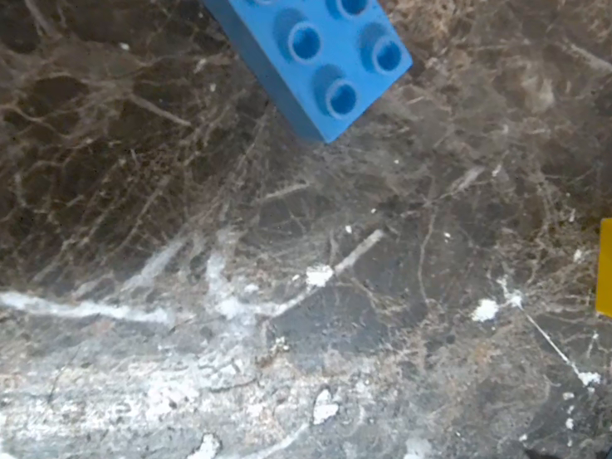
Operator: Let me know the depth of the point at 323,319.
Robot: 17.4 centimeters.
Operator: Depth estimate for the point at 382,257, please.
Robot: 17.8 centimeters.
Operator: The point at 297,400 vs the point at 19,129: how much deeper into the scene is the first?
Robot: 4.8 centimeters.
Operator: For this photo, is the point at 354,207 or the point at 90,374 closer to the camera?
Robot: The point at 90,374.
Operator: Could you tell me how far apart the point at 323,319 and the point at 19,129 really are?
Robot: 10.0 centimeters.
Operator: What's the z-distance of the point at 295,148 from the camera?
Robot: 16.0 centimeters.
